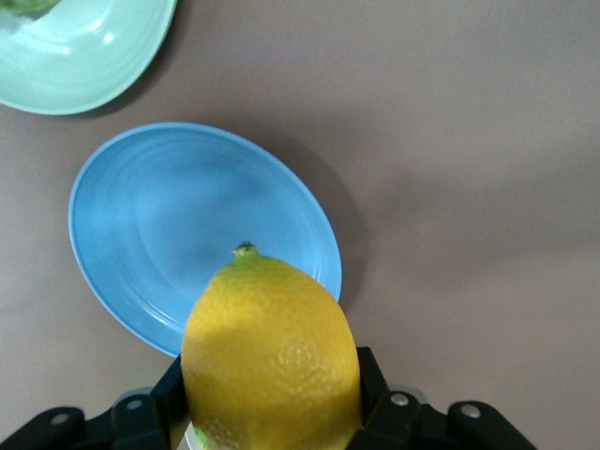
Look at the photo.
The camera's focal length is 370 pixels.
- how far is it the lemon at (269,343) to point (533,425)
Reply in plain English.
- That's roughly 29.2 centimetres.
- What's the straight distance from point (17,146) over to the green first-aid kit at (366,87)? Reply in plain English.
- This image doesn't seem to have a green first-aid kit in it.
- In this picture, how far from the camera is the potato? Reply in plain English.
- This image doesn't seem to have a potato in it.
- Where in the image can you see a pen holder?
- I can't find the pen holder in this picture.
